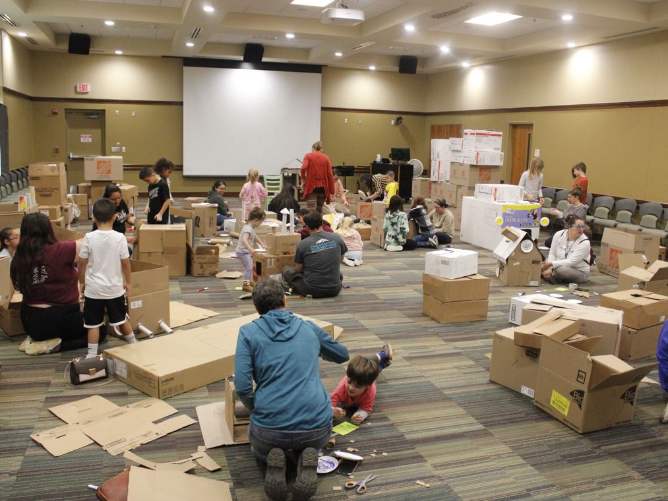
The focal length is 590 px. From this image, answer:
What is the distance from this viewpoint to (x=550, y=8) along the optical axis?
8.63 m

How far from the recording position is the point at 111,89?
51.6 feet

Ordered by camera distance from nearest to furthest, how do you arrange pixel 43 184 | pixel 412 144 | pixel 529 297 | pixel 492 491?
pixel 492 491 < pixel 529 297 < pixel 43 184 < pixel 412 144

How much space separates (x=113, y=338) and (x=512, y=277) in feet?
15.6

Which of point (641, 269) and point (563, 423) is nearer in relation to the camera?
point (563, 423)

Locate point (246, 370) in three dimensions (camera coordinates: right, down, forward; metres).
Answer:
(-0.44, 0.60, 2.94)

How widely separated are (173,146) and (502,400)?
14.0 m

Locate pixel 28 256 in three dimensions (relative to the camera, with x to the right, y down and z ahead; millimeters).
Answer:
(-2295, 42, 4455)

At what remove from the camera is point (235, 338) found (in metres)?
4.69

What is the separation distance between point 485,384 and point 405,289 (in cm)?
279

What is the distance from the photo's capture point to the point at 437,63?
16.3 metres

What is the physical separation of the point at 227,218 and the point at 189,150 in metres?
6.01

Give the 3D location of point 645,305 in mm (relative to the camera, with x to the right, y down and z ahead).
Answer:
(2626, 464, 4896)

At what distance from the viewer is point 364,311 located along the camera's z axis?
6198 mm

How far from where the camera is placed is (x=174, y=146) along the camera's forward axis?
1639cm

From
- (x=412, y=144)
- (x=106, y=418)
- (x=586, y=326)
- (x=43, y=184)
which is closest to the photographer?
(x=106, y=418)

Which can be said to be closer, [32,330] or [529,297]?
[32,330]

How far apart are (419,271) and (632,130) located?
5549mm

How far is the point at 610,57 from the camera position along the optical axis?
11.2m

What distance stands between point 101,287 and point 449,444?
8.84 ft

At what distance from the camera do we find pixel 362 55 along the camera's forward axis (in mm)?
16208

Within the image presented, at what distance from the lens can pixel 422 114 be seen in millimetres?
18594

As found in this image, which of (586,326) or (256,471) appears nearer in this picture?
(256,471)
